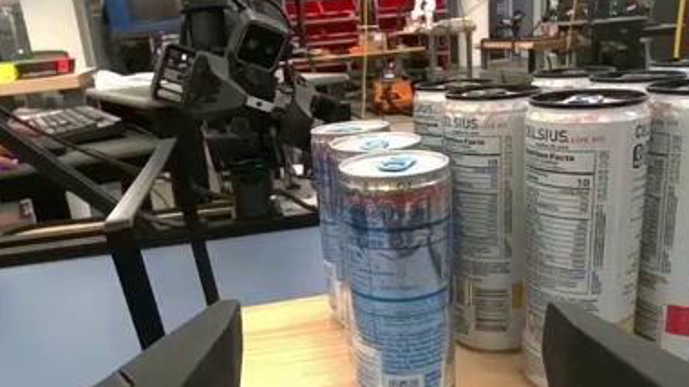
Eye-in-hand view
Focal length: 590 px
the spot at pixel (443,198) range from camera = 274mm
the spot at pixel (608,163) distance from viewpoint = 272mm
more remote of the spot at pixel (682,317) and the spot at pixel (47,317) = The spot at pixel (47,317)
